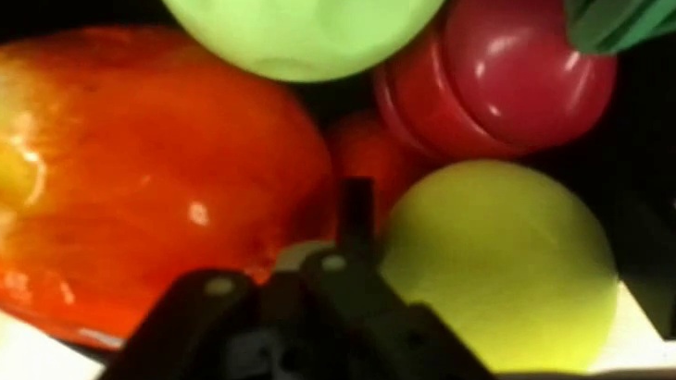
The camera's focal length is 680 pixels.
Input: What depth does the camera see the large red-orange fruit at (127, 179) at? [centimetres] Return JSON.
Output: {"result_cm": 12.8}
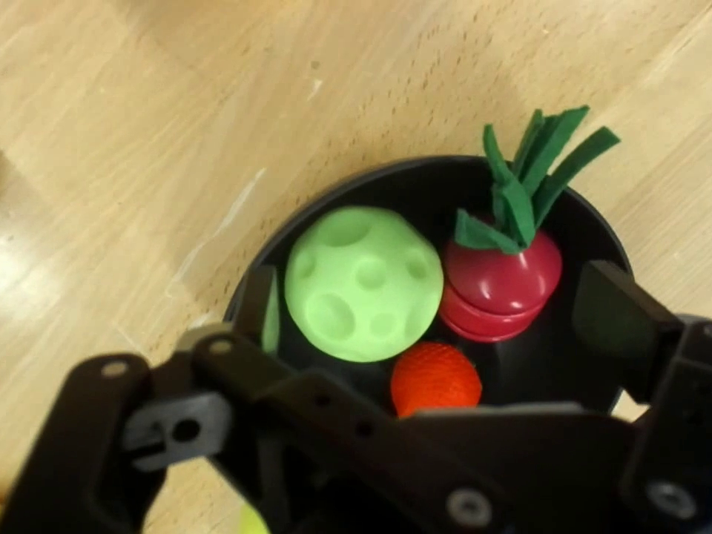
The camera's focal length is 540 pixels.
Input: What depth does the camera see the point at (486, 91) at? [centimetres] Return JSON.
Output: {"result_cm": 23.9}
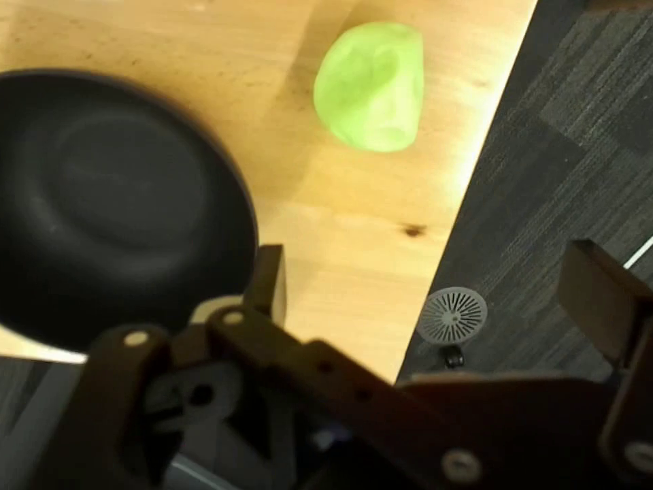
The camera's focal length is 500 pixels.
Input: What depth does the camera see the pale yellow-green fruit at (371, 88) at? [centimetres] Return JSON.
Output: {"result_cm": 24.8}
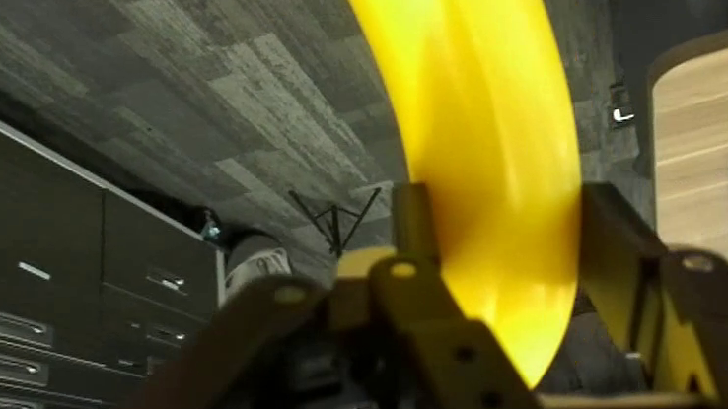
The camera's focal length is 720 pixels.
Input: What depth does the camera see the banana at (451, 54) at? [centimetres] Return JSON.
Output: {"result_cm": 13.7}
